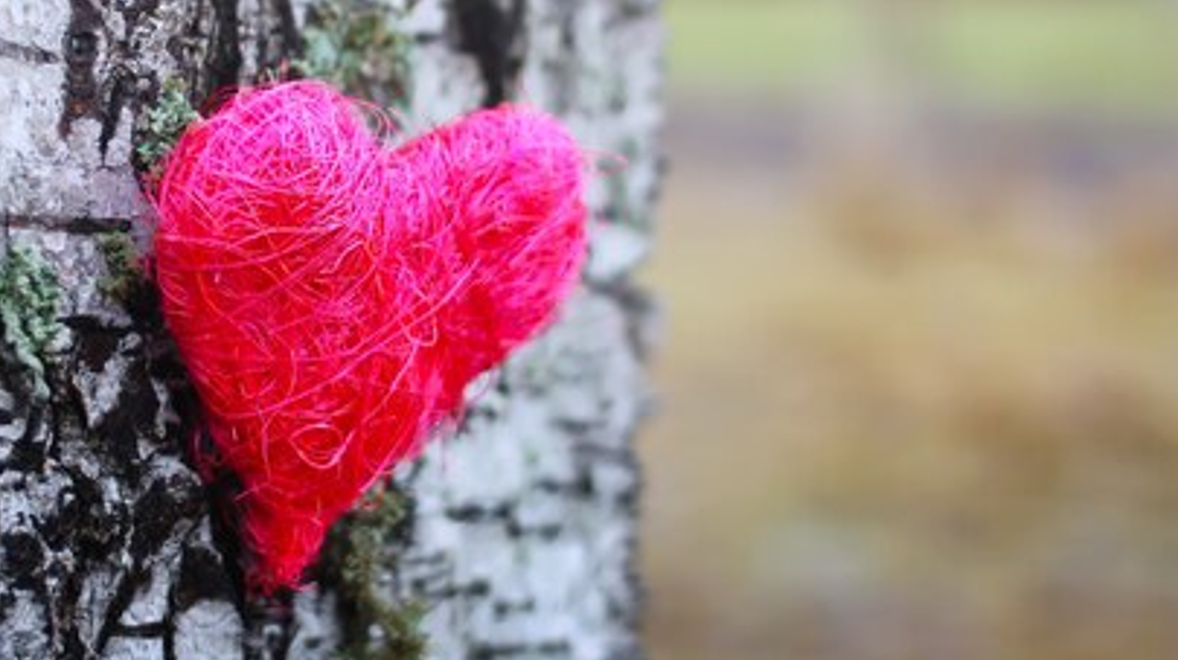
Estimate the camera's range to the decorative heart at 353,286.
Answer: 13.4 inches
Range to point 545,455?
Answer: 16.1 inches
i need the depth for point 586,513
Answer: 16.4 inches
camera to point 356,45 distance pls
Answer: 14.5 inches
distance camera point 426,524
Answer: 15.1 inches
